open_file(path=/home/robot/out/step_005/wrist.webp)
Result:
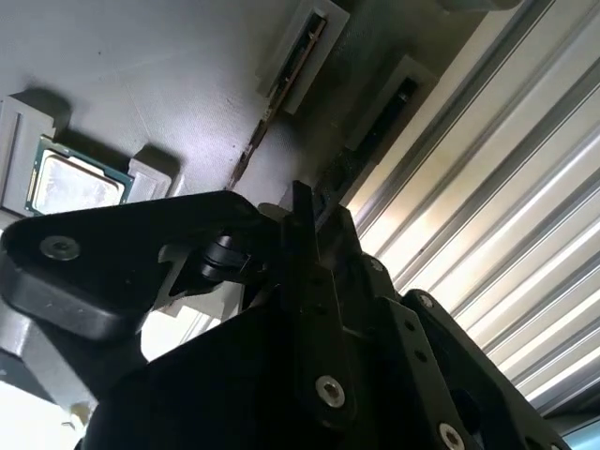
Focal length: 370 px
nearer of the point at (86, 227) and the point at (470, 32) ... The point at (86, 227)
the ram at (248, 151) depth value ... 15.5 centimetres
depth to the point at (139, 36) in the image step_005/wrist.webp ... 13.3 centimetres
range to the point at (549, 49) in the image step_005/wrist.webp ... 14.3 centimetres
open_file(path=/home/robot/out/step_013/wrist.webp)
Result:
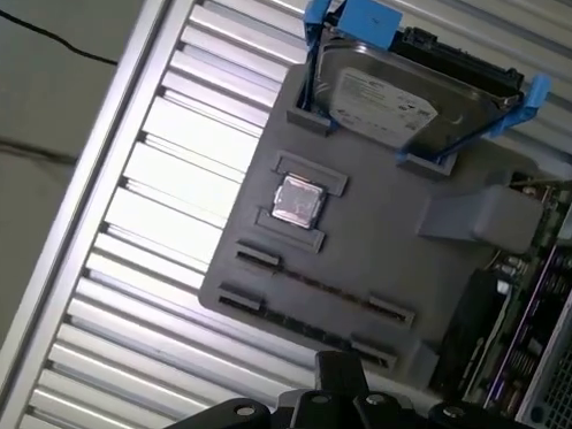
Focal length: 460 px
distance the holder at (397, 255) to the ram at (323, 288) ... 6.4 centimetres
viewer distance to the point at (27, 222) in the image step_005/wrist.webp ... 7.2 centimetres
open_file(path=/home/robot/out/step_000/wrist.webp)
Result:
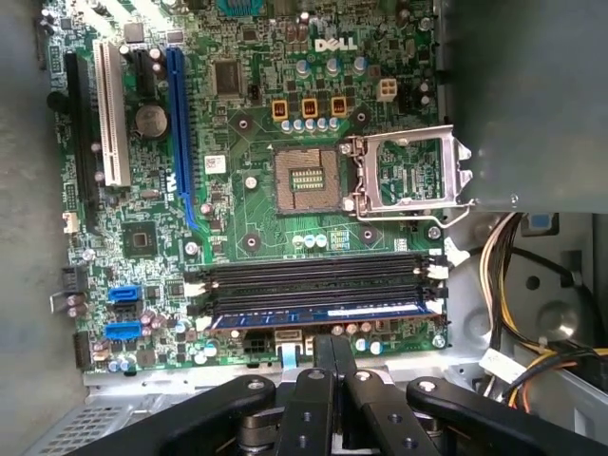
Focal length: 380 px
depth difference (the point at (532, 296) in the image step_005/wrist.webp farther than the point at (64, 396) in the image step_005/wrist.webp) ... 14.5 centimetres
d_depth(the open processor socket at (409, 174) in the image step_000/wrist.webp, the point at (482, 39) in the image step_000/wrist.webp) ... 4.5 centimetres
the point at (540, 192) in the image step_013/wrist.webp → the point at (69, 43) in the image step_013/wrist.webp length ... 119.7 centimetres
